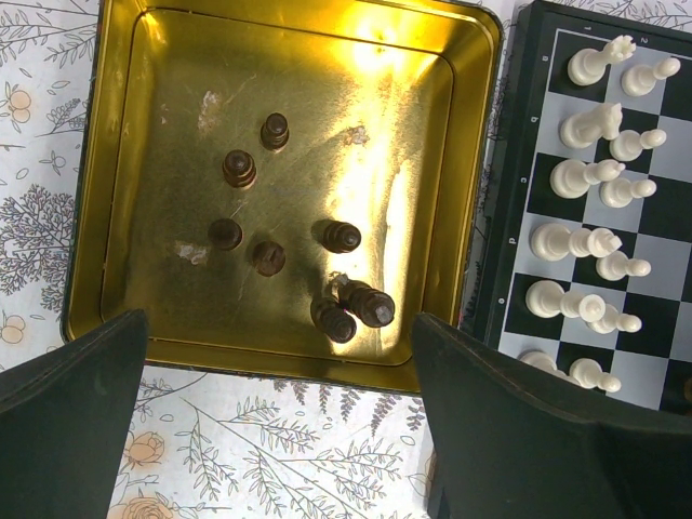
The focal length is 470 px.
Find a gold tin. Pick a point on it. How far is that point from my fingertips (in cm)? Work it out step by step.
Where the fingertips would meet: at (280, 323), depth ~ 14.9 cm
Gold tin: at (372, 69), depth ~ 24.0 cm
Forward = object depth - fingertip depth = 24.0 - 14.9 = 9.1 cm
Right of the fingertips ~ 4.6 cm
Down from the fingertips ~ -12.0 cm
Total distance = sqrt(forward**2 + right**2 + down**2) = sqrt(9.1**2 + 4.6**2 + (-12.0)**2) = 15.7 cm
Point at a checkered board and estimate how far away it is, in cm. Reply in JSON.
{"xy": [678, 227], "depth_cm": 24.4}
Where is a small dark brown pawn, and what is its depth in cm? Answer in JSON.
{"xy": [341, 238], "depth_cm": 20.9}
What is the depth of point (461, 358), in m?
0.108
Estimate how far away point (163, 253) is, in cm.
23.9
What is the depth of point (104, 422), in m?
0.112
